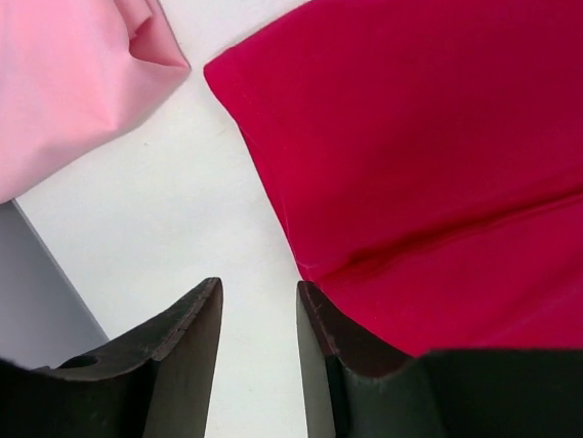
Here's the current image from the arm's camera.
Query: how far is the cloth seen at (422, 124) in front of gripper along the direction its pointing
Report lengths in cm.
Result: 8.7 cm in the pointing direction.
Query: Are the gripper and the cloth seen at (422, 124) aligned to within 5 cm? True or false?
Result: False.
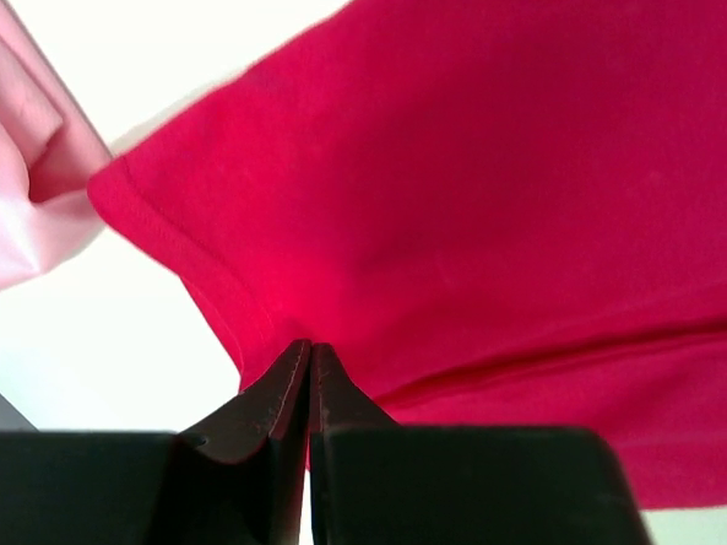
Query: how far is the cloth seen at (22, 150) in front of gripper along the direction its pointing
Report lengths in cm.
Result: 6.2 cm in the pointing direction.
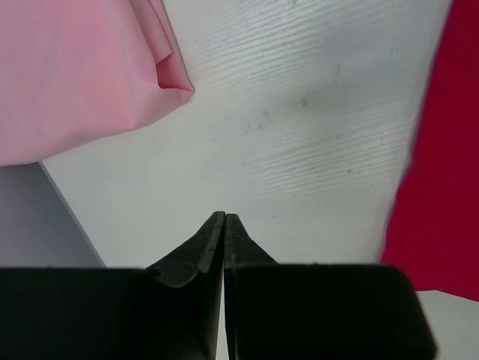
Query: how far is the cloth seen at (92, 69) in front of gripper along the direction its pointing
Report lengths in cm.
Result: 12.6 cm in the pointing direction.
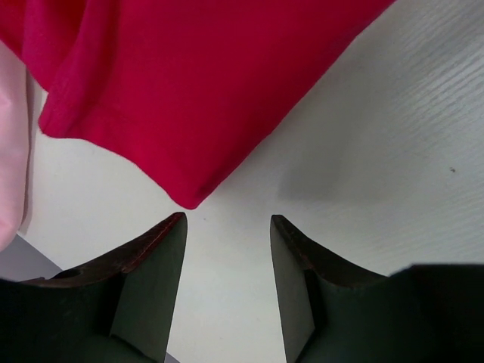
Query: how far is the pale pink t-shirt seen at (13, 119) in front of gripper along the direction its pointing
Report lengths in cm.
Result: 6.4 cm in the pointing direction.
